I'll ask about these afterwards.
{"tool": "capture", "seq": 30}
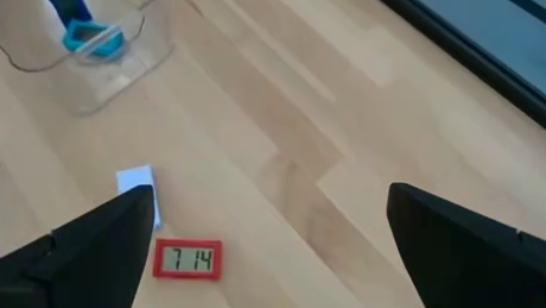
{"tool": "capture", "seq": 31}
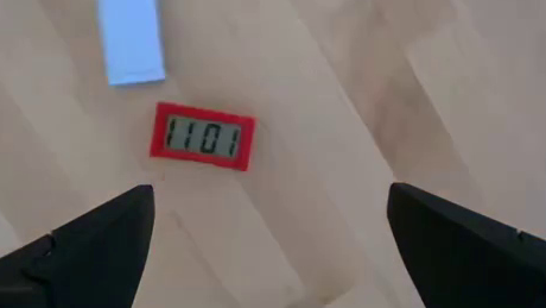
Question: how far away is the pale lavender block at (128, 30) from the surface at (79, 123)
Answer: 6.8 cm.

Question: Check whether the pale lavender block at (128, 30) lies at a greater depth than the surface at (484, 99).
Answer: No.

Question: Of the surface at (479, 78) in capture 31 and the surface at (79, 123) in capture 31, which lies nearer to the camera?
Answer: The surface at (79, 123) in capture 31.

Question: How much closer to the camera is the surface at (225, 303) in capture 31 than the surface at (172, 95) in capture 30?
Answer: 16.3 cm.

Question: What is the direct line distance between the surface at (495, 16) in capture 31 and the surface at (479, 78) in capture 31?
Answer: 4.4 cm.

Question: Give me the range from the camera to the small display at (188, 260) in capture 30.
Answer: 35.7 cm.

